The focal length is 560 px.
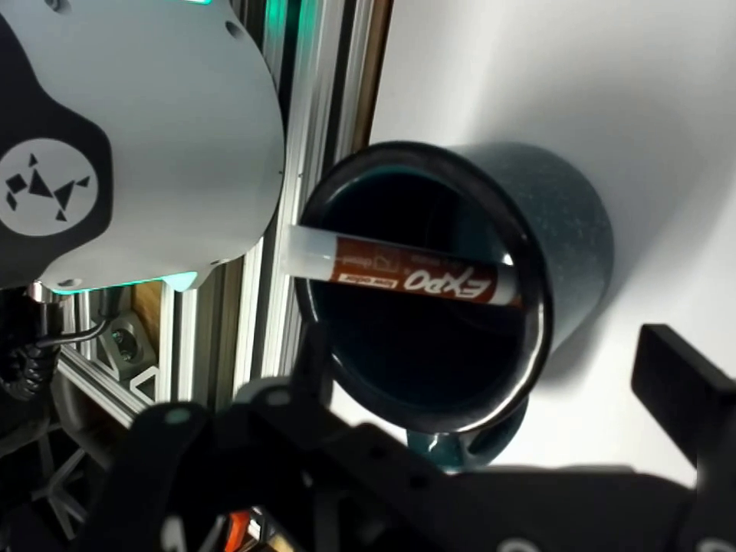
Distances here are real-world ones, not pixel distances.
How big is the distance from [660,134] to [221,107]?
183 millimetres

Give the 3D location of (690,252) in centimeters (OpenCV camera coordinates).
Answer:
(12.6, -0.9, 21.8)

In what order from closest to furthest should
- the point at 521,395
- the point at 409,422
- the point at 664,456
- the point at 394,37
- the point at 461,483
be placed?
the point at 461,483 < the point at 521,395 < the point at 409,422 < the point at 664,456 < the point at 394,37

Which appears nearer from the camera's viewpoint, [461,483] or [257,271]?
[461,483]

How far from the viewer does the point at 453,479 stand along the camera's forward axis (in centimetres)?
8.5

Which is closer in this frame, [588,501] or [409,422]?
[588,501]

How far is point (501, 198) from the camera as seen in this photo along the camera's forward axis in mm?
165

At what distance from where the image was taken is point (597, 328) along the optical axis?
0.25 m

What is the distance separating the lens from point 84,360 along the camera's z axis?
46.9 cm

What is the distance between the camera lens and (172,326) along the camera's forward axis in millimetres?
377

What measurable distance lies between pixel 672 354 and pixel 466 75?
165 millimetres

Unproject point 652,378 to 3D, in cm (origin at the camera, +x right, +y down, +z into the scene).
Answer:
(7.6, 2.7, 14.9)

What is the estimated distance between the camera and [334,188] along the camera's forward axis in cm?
20.1

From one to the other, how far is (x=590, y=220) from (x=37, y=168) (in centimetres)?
20.3

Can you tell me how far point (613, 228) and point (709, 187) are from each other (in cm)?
3.8

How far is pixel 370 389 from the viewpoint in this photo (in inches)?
8.43

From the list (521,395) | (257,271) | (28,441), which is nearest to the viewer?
(521,395)

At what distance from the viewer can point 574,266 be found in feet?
0.62

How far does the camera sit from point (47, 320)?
371 mm

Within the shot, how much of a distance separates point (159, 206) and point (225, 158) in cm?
3.7

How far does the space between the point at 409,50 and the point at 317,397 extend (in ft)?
0.66

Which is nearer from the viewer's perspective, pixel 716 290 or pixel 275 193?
pixel 716 290

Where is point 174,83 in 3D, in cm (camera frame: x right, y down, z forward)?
(-8.1, -8.1, 23.8)
